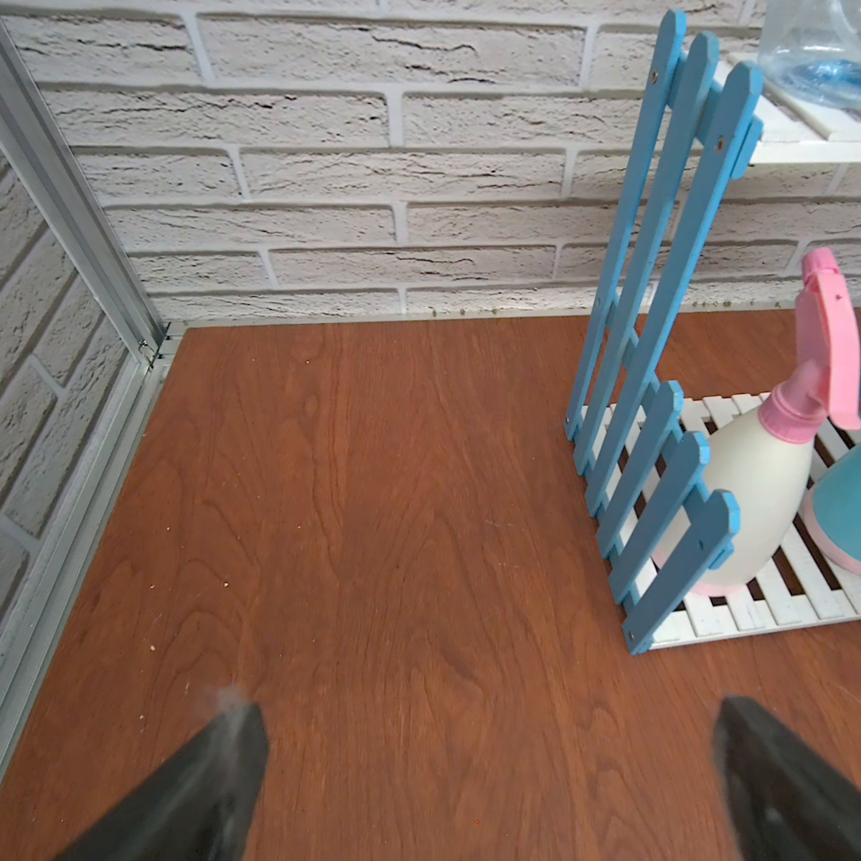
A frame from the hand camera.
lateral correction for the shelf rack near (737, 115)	right
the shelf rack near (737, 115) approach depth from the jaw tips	0.170m
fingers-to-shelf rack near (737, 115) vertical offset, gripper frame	up 0.111m
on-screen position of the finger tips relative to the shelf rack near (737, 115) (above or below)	below
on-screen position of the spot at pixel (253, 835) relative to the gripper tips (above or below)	below
